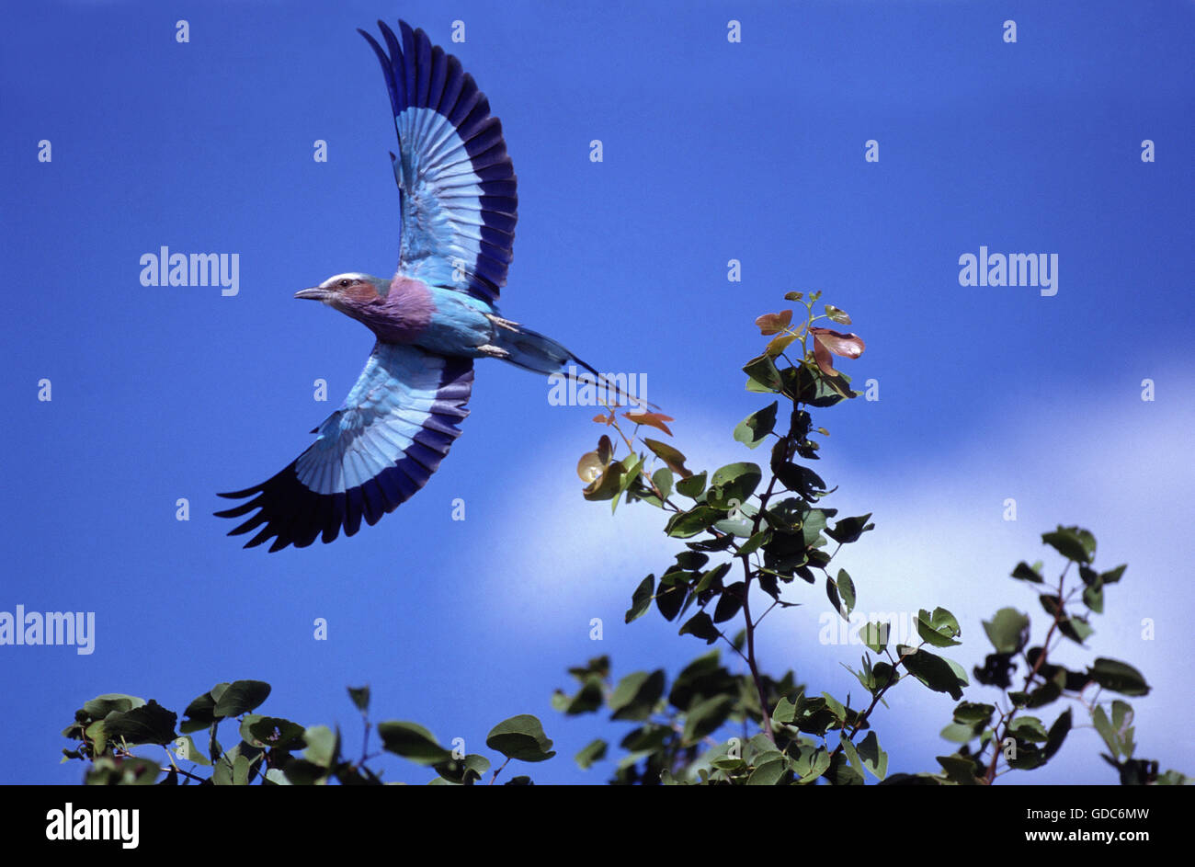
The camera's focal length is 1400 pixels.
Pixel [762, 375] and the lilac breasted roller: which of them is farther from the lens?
The lilac breasted roller lies farther out.

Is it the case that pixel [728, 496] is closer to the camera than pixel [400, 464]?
yes

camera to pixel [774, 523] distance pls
0.837 m.

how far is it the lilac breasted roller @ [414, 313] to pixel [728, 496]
0.516 m or so.

